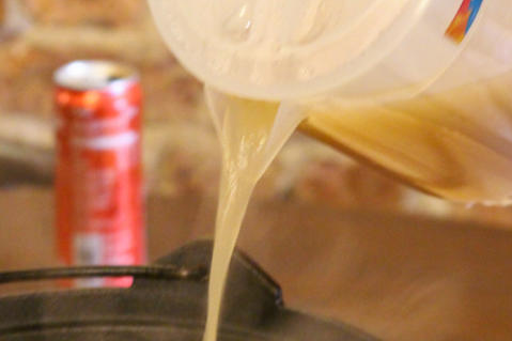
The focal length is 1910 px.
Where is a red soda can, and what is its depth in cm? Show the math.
Pixel: (98, 165)
Endpoints: (96, 60), (103, 282)
Size in pixels = √((103 - 96)² + (282 - 60)²) = 222 px
Actual size ≈ 12.6 cm
Distance = focal length × actual size / size in pixels = 1910 × 12.6 / 222 = 108.4 cm
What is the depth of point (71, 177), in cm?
108.5
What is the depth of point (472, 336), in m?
1.088
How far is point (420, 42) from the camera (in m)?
0.718
